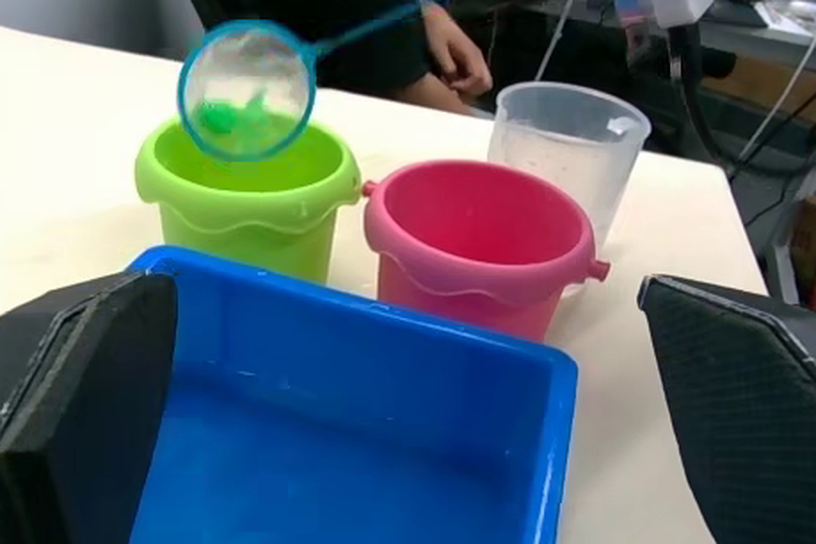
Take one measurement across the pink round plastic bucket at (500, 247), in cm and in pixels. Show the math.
Physical size ≈ 12.2 cm
Opposite edges: (365, 212), (606, 276)
Size in pixels = √((606 − 365)² + (276 − 212)²) = 249 px
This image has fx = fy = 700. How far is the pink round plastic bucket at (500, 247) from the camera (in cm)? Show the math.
Depth = focal length × physical size / size in pixels = 700 × 12.2 / 249 = 34.3 cm
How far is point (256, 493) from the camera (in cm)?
28.3
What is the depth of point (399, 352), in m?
0.286
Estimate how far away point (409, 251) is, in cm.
30.0
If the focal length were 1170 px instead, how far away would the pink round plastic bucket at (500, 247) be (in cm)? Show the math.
Depth = focal length × physical size / size in pixels = 1170 × 12.2 / 249 = 57.3 cm
